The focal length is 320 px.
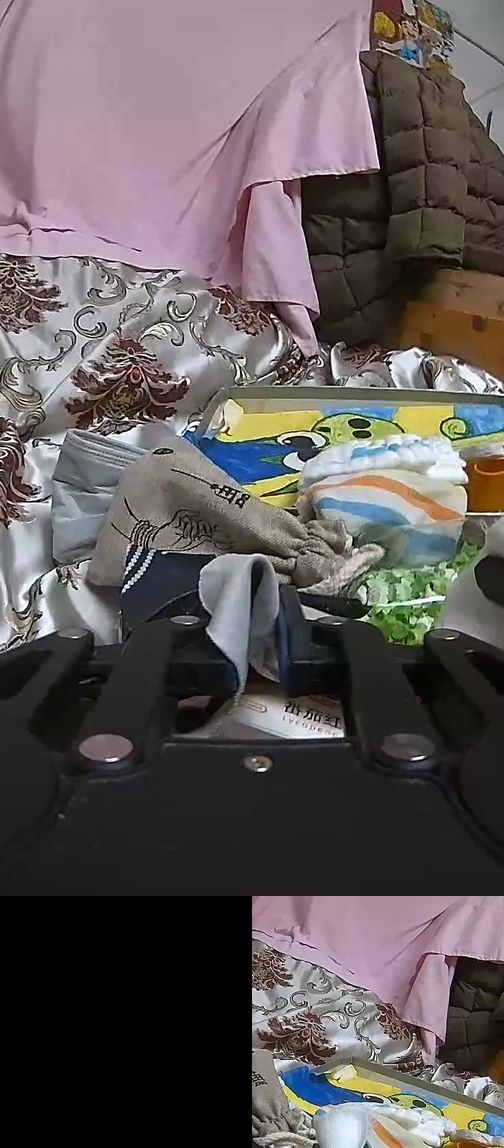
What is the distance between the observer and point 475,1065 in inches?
33.71

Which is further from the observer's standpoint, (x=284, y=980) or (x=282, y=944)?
(x=282, y=944)

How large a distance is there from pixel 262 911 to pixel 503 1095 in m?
0.98

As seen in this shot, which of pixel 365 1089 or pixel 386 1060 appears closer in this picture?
pixel 365 1089

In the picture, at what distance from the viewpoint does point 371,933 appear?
116.0cm

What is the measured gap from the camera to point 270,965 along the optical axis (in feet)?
2.58

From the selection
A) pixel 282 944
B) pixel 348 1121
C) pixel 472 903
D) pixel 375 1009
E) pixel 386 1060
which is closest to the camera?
pixel 348 1121

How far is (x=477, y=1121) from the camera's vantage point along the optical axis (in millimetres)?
492

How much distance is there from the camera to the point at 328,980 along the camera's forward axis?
84.0 centimetres

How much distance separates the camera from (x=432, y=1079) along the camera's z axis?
2.346ft

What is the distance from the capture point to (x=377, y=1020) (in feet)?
2.57

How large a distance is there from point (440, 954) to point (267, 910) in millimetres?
630

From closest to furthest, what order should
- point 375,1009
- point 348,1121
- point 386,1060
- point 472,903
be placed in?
point 348,1121
point 386,1060
point 375,1009
point 472,903

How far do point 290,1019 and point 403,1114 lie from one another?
38.2 cm

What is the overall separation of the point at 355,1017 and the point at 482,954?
437 millimetres

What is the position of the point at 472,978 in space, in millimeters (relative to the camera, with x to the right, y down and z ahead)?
(286, -136, 934)

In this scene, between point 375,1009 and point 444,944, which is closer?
point 375,1009

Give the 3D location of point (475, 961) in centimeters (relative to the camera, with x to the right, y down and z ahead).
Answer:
(29.4, -18.9, 93.0)

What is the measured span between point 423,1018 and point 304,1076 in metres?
0.49

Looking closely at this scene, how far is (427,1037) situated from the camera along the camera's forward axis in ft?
2.85

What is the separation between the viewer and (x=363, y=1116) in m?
0.14

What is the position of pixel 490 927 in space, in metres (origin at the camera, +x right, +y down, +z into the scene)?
(0.348, -0.296, 0.913)

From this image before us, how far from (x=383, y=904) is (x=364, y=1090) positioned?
0.84m
